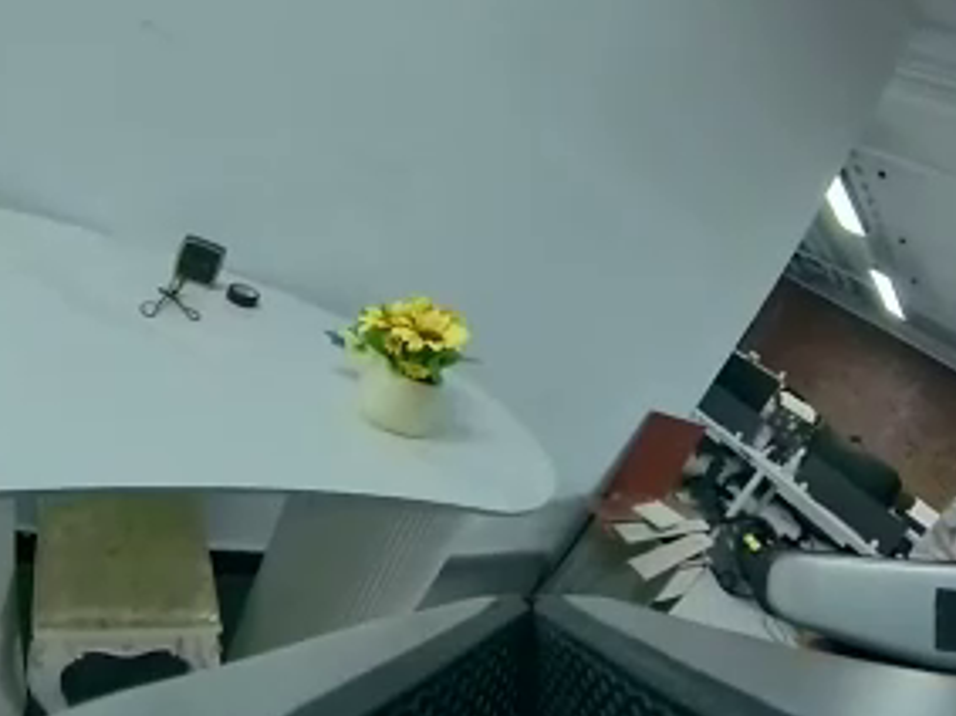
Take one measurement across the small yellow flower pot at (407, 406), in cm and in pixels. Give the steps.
Physical size ≈ 11.4 cm
Edges: (361, 384), (441, 420)
Apparent size = √((441 − 361)² + (420 − 384)²) = 88 px
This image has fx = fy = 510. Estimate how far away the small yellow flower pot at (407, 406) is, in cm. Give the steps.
Depth = focal length × physical size ÷ apparent size = 510 × 11.4 ÷ 88 = 66.1 cm
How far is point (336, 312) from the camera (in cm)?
92.6
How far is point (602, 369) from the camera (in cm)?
145.6
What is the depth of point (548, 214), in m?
1.088
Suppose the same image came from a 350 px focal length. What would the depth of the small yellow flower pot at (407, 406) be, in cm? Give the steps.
Depth = focal length × physical size ÷ apparent size = 350 × 11.4 ÷ 88 = 45.3 cm
